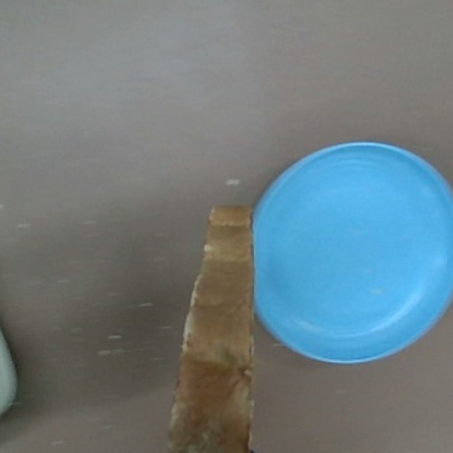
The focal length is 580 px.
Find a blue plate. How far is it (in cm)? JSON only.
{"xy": [358, 227], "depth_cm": 51.7}
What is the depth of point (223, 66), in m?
0.471
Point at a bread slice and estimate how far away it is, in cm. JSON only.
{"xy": [210, 429], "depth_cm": 12.3}
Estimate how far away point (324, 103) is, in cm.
49.2
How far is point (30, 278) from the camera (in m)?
0.486
